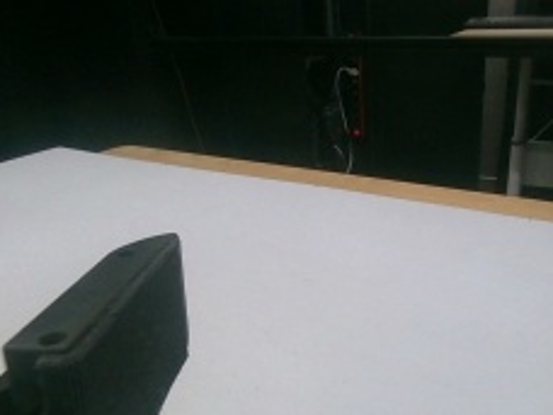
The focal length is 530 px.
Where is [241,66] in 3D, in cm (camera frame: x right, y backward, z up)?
(-10.9, -175.6, 45.7)

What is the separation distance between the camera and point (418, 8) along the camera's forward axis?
211.7 cm

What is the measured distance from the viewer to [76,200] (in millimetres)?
538

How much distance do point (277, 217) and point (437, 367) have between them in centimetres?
23.2

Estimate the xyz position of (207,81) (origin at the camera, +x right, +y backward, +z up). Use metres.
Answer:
(-0.219, -1.759, 0.408)

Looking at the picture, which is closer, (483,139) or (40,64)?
(40,64)

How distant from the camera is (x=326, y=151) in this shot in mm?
2089

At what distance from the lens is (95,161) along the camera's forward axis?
675 mm

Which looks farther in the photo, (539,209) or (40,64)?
(40,64)

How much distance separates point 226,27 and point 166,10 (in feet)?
0.63

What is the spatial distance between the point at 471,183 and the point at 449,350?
2049 millimetres

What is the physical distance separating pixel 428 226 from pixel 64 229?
307 millimetres

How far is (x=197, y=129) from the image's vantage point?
180.9 cm

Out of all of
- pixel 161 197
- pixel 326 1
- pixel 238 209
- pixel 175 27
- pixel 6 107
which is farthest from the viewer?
pixel 326 1

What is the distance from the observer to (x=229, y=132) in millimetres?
1824

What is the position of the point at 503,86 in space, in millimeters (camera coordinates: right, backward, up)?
(892, -2007, 478)

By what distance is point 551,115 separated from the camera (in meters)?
2.02

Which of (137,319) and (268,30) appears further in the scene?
(268,30)

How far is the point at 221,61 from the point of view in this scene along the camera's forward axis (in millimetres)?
1746

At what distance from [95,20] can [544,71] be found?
1619 millimetres

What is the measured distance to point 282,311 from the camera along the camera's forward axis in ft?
1.04

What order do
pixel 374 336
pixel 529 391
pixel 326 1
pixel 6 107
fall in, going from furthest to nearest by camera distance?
1. pixel 326 1
2. pixel 6 107
3. pixel 374 336
4. pixel 529 391

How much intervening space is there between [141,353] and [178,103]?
5.700 ft
